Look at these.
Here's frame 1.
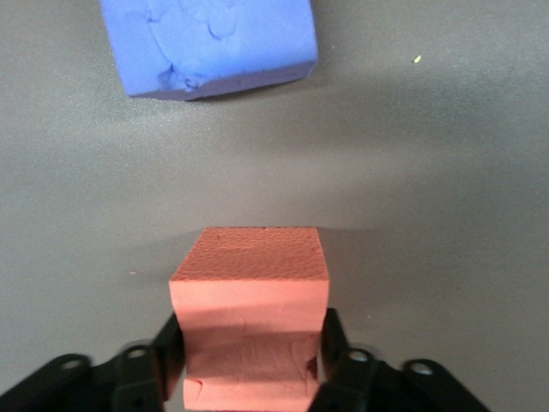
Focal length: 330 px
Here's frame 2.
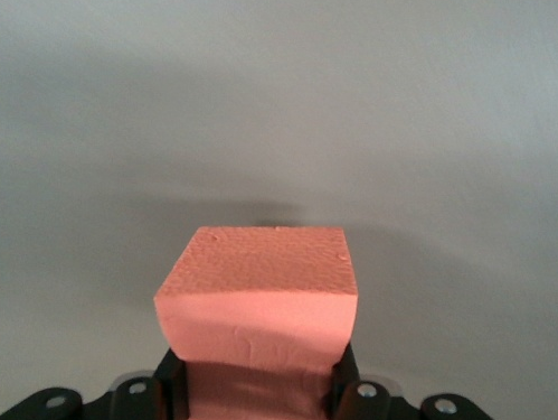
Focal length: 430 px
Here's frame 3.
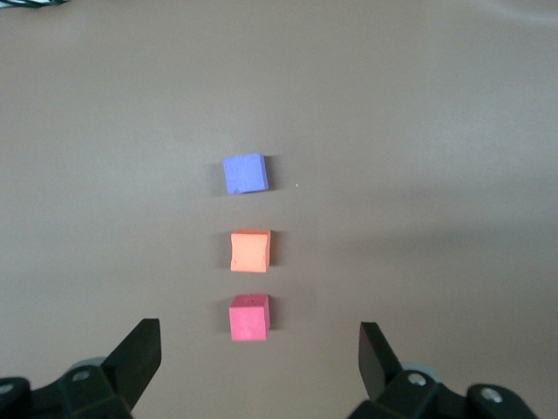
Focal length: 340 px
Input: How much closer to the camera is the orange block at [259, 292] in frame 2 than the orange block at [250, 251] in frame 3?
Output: 43.8 cm
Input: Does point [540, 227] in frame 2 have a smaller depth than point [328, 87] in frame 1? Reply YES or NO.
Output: NO
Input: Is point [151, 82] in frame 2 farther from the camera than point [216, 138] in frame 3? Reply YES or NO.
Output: NO
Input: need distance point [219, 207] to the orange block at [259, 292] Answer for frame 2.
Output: Approx. 10.3 cm
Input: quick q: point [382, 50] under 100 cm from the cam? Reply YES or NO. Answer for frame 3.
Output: YES
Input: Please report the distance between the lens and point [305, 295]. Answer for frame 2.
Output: Approx. 12.6 cm
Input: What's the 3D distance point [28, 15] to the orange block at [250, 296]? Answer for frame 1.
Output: Approx. 16.1 cm
